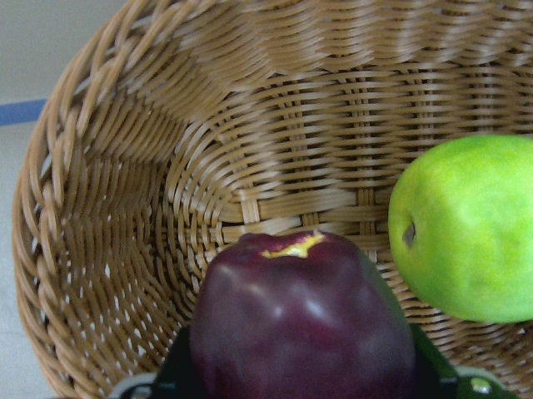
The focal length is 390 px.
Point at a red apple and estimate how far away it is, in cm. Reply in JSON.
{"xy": [298, 319], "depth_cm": 11.9}
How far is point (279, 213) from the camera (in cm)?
20.4
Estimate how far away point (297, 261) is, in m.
0.130
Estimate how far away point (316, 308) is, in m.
0.120
